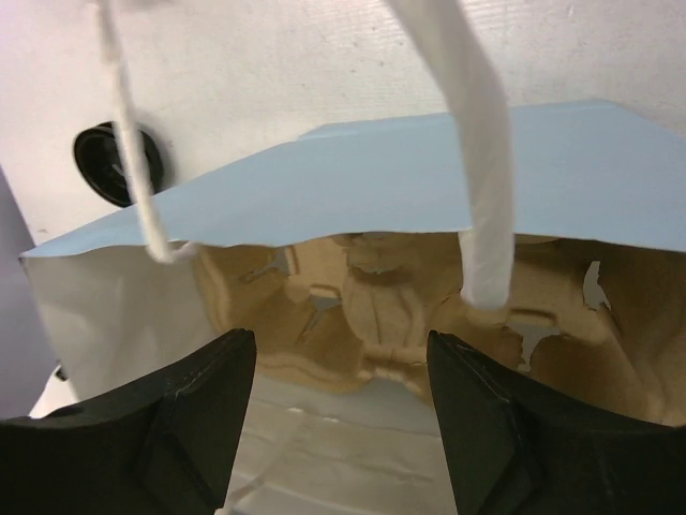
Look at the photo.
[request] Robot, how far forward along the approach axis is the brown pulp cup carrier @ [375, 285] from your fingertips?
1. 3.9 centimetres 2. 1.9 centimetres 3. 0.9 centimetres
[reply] 2.
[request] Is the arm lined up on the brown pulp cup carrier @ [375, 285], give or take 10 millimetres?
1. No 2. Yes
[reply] 1.
